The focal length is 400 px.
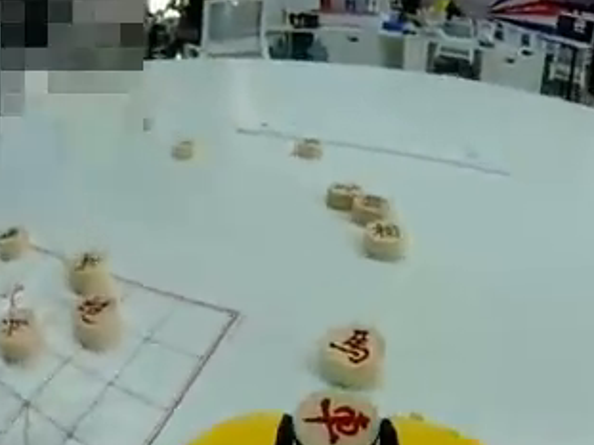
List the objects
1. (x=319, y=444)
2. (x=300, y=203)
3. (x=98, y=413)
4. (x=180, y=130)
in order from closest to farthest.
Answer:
(x=319, y=444) → (x=98, y=413) → (x=300, y=203) → (x=180, y=130)

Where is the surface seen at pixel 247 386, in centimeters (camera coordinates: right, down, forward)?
(-2.1, 6.7, 15.5)

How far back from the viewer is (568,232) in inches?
9.99

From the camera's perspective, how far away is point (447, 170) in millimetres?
349

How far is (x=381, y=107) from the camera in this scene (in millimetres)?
544

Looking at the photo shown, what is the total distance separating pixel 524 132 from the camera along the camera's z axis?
0.480m

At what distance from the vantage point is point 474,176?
1.111ft

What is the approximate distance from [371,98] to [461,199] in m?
0.344

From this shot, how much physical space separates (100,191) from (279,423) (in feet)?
0.944

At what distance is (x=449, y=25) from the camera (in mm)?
4367

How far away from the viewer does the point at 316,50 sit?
124.09 inches

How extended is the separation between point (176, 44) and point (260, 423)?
17.140 feet

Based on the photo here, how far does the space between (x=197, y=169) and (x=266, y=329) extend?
210mm

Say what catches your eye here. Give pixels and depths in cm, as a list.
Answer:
- chessboard [41,436]: 12.4 cm

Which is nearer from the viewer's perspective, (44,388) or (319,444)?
(319,444)

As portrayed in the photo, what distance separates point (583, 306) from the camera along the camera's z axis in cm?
18.4

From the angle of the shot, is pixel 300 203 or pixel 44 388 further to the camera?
pixel 300 203

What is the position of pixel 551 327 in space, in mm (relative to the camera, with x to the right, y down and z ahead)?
(130, 54, 174)
